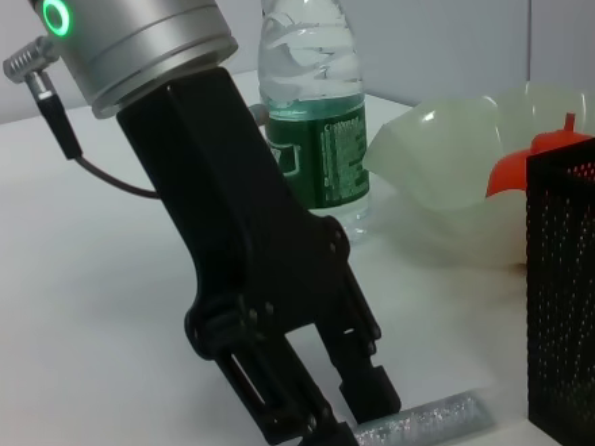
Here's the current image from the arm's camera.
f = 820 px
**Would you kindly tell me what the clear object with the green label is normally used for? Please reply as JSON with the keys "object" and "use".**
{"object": "plastic bottle", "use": "holding drinking water"}

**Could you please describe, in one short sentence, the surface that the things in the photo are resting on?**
They are resting on a plain white surface.

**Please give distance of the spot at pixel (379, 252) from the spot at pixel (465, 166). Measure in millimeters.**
104 mm.

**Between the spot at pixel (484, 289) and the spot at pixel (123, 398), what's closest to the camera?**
The spot at pixel (123, 398).

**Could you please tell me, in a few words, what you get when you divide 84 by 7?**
It is 12.

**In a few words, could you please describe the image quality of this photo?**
Bright, but slightly soft and blurry.

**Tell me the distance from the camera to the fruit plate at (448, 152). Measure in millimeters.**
537 mm.

